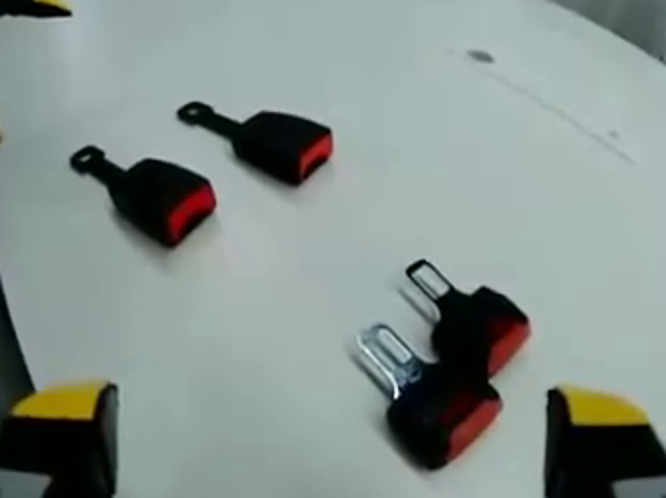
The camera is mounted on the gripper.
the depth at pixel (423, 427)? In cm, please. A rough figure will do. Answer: 19 cm.
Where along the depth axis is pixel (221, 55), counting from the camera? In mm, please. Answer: 456 mm or so.
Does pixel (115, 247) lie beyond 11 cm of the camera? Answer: yes
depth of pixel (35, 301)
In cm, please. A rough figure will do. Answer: Looks like 23 cm.
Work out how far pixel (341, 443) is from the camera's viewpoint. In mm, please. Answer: Estimated at 206 mm.
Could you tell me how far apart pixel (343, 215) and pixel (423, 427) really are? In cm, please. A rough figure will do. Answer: roughly 17 cm
